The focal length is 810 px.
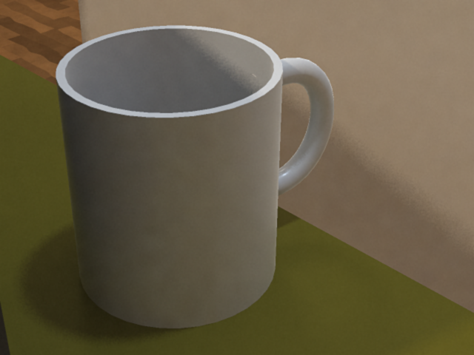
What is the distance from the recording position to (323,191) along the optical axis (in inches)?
26.34

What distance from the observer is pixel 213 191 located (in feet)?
0.861

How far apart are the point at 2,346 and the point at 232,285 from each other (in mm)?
114

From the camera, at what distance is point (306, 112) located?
2.132 feet

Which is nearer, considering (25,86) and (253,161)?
(253,161)

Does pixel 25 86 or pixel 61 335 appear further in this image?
pixel 25 86

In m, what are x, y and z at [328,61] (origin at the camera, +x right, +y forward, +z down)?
(0.069, 0.612, -0.087)

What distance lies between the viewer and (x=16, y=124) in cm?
42.1

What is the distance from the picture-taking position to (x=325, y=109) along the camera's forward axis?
1.068ft

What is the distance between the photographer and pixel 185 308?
0.934ft

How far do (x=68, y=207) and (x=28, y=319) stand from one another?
2.89 inches

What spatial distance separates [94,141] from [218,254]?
5.8cm

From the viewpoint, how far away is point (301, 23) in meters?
0.617

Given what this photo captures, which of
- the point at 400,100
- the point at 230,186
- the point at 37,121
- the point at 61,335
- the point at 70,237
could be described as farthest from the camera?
the point at 400,100

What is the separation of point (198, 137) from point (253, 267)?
64mm

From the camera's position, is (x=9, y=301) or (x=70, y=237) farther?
(x=70, y=237)

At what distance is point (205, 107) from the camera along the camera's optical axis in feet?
1.063

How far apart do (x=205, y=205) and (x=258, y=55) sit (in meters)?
0.064

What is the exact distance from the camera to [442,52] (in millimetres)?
535

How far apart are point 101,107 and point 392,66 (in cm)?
35.8

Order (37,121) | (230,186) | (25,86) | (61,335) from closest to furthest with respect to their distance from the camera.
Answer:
(230,186) < (61,335) < (37,121) < (25,86)

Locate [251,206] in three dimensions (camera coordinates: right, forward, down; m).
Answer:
(0.005, 0.276, 0.010)

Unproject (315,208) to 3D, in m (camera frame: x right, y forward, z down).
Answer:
(0.066, 0.683, 0.026)
